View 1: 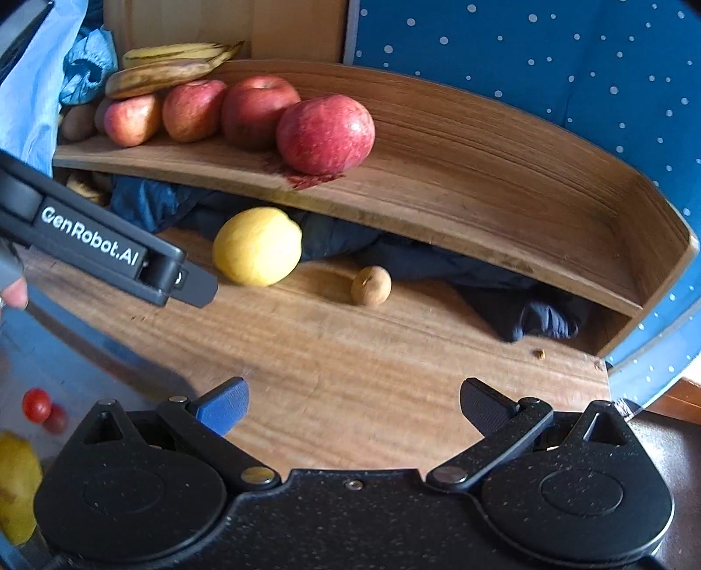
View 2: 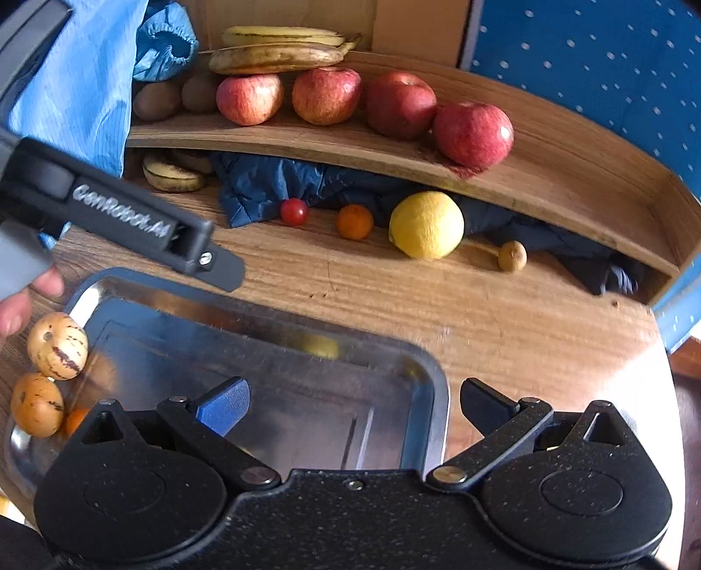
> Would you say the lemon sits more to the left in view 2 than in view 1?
no
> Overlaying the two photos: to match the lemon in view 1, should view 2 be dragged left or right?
left
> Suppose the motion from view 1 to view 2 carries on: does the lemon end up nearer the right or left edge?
right
